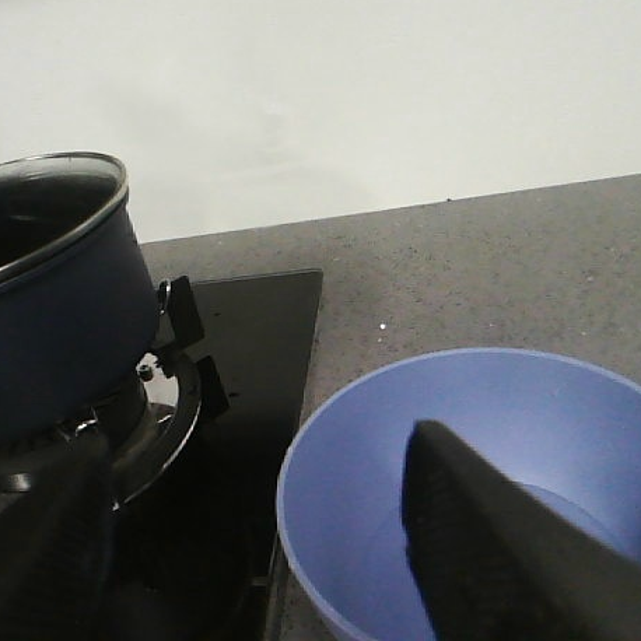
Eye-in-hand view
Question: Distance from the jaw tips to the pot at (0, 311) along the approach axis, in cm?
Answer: 18.4 cm

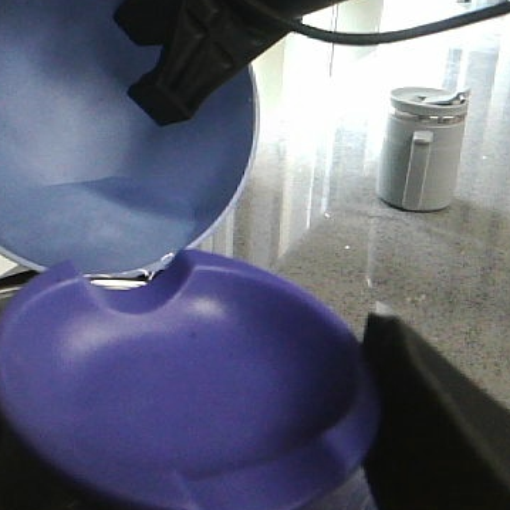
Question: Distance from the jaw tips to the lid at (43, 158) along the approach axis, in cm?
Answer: 20.9 cm

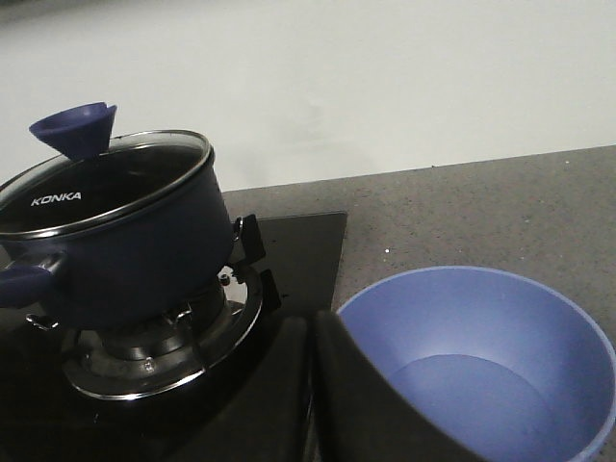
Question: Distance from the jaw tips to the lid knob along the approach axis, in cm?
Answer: 24.7 cm

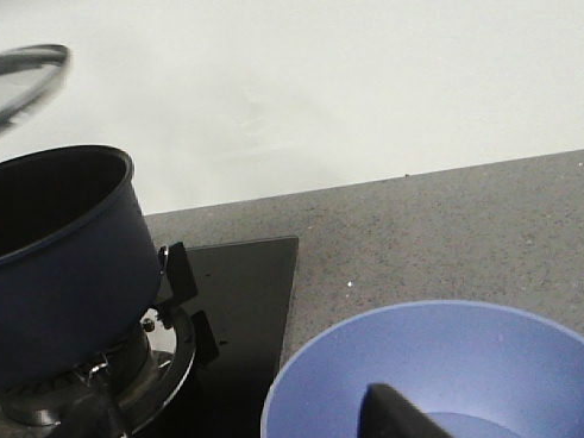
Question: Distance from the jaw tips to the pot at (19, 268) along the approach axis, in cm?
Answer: 18.7 cm

